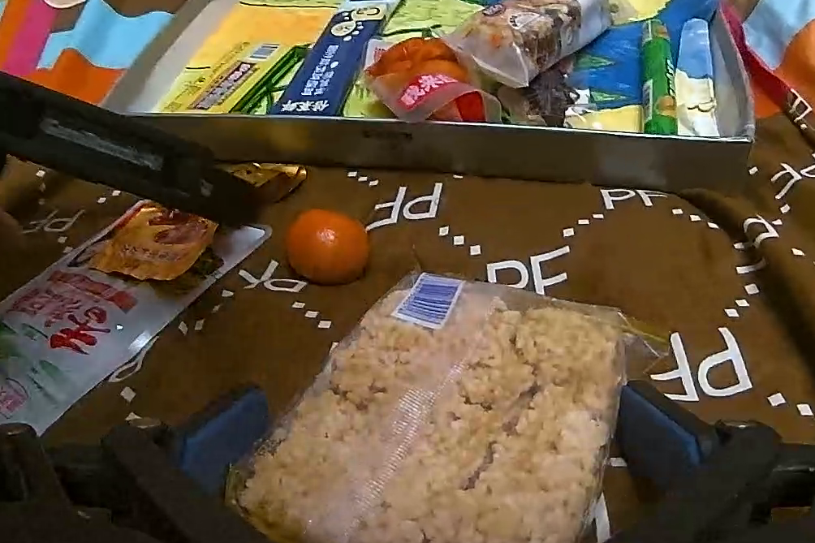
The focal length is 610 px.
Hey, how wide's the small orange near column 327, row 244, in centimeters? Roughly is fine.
3 cm.
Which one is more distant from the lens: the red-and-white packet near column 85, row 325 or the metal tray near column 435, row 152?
The metal tray.
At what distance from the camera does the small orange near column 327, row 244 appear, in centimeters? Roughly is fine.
23 cm.
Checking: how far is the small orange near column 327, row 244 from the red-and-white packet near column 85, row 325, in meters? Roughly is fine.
0.10 m.
